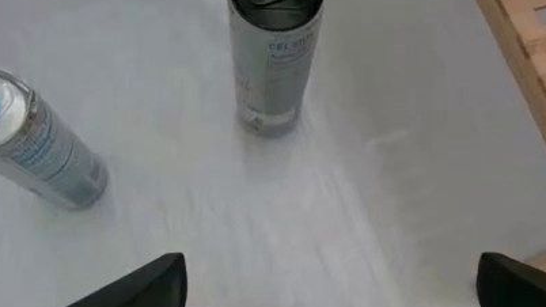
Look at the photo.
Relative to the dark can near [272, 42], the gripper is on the right.
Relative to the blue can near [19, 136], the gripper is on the right.
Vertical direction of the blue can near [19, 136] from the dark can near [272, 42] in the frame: down
